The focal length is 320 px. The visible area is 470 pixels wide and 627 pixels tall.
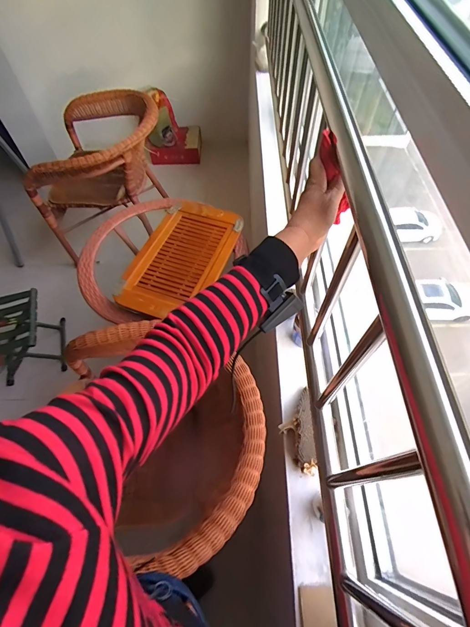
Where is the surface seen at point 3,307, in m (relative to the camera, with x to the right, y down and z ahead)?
(-1.063, -0.028, 1.470)

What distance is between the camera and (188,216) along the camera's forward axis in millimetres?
1236

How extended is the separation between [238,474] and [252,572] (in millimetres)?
1009

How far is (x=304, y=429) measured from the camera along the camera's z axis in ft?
2.29

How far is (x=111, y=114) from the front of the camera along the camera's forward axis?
5.687 ft

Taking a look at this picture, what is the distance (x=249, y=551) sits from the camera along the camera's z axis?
138.5 cm

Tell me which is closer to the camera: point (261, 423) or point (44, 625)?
point (44, 625)

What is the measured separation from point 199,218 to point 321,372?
79.9cm

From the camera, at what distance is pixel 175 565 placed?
0.60m

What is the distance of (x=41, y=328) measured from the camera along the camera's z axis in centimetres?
169.8

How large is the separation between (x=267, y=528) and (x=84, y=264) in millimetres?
1337

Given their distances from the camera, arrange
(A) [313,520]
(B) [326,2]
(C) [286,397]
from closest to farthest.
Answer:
(A) [313,520]
(C) [286,397]
(B) [326,2]

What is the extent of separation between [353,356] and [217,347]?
17.3 centimetres

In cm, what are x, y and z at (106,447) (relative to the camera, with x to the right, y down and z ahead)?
(-10.4, 10.8, 25.9)

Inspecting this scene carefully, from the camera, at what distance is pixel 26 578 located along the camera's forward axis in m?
0.17

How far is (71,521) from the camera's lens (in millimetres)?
186

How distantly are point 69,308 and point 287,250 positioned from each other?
168.5cm

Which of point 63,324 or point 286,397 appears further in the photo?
point 63,324

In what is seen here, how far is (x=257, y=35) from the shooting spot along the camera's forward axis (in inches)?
61.42

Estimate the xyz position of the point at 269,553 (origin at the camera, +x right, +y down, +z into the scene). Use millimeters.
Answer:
(147, 1014, 1355)

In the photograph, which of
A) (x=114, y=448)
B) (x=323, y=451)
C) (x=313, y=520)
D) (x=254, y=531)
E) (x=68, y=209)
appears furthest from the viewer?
(x=68, y=209)

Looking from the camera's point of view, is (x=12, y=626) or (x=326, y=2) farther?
(x=326, y=2)

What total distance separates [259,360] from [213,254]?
0.59 m
